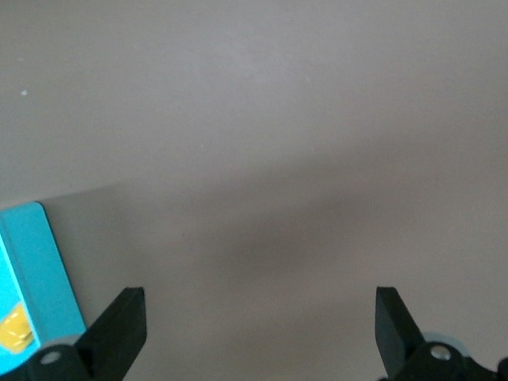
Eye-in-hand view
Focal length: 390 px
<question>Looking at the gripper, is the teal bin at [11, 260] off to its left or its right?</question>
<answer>Left.</answer>
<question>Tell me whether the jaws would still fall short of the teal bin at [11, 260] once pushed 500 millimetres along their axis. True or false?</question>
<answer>False.</answer>
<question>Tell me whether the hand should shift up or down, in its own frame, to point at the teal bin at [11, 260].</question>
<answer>Down.</answer>
